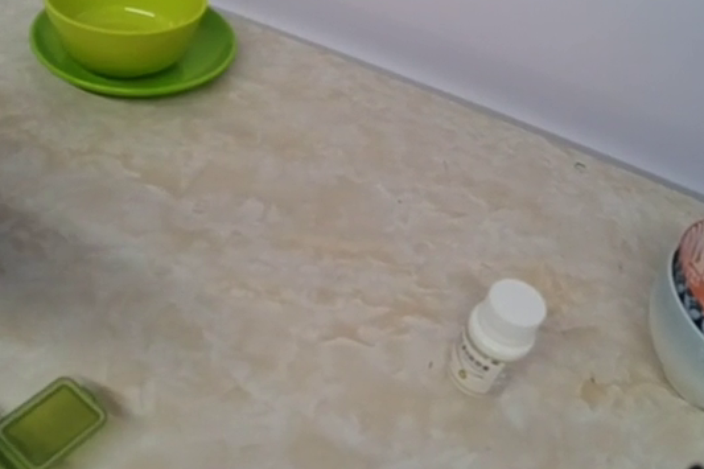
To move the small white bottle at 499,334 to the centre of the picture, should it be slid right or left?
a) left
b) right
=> a
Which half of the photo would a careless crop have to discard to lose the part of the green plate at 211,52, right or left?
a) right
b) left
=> b
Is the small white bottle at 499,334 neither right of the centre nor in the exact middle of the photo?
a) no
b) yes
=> a
